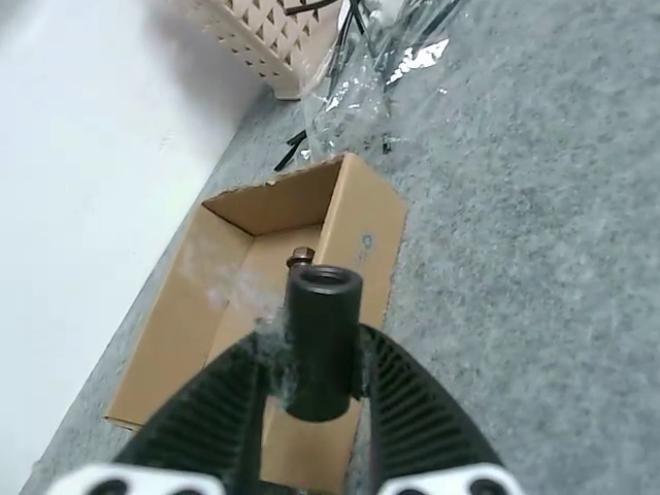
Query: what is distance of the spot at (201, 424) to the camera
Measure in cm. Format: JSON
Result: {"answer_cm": 8.9}
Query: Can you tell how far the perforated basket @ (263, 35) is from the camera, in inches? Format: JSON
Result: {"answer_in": 14.7}
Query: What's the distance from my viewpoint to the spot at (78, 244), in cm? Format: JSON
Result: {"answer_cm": 42.0}
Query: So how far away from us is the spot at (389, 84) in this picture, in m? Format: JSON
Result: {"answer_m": 0.314}
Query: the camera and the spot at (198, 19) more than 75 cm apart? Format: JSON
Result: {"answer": false}
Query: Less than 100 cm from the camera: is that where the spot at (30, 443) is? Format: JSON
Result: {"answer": true}
